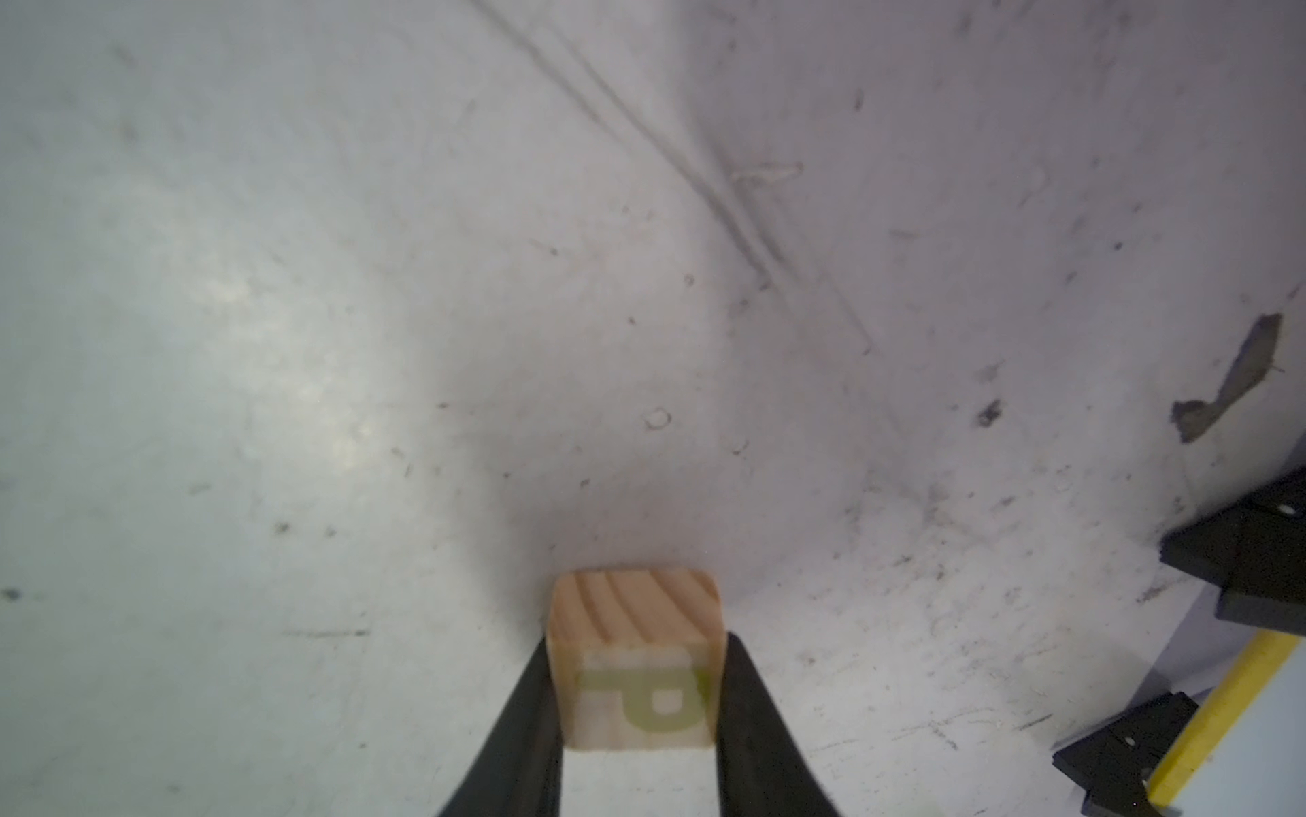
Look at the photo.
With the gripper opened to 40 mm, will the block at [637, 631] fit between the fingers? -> Yep
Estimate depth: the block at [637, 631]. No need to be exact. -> Its depth is about 8 cm.
